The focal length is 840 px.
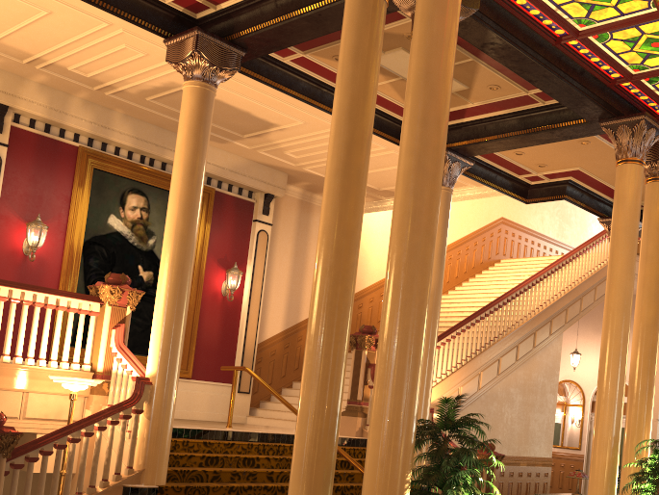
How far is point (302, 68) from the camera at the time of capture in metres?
11.2

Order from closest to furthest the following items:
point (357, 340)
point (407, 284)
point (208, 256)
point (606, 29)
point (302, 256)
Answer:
point (407, 284) → point (606, 29) → point (357, 340) → point (208, 256) → point (302, 256)

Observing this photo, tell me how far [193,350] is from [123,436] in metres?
6.25

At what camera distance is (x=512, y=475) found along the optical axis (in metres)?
15.7

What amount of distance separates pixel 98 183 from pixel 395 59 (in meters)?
6.06

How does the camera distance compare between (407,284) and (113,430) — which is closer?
(407,284)

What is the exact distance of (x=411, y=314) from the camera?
6115mm

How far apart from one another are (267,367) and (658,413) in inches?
407

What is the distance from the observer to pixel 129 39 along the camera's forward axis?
37.6 feet

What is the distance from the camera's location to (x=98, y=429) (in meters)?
8.87

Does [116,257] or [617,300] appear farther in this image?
[116,257]

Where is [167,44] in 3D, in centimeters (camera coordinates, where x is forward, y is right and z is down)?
(1019, -181, -224)

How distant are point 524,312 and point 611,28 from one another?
8310 mm

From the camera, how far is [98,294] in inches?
413

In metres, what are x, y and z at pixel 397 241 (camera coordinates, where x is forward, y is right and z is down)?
(6.27, 0.51, -0.05)

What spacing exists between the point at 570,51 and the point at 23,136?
330 inches

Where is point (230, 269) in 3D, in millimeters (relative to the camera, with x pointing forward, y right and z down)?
(15731, -1773, 419)

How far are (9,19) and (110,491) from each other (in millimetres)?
6097

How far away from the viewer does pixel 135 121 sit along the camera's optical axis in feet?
47.7

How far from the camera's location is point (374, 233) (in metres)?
19.0

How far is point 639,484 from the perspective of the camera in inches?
379

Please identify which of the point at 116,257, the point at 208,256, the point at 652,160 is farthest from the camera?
the point at 208,256

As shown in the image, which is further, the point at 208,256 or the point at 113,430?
the point at 208,256
